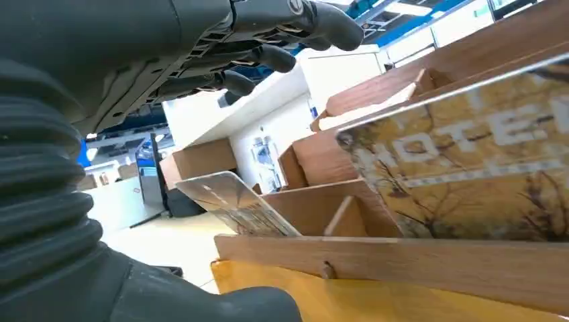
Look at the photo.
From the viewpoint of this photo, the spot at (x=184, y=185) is 140 mm away.
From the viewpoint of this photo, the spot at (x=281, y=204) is 168 mm away.
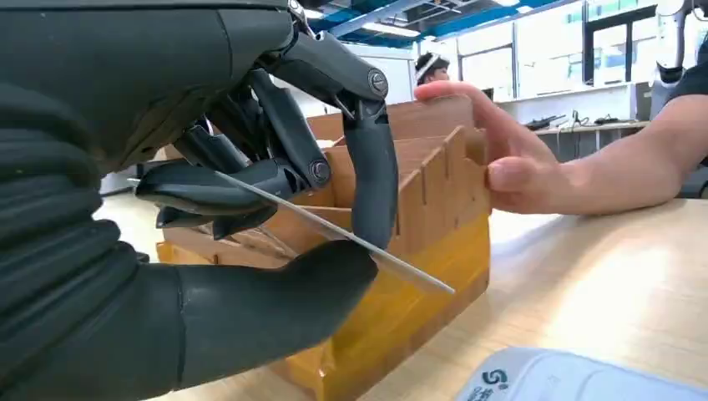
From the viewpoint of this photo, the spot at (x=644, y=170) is 367 mm away.
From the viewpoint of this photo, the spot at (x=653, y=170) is 370 mm away.
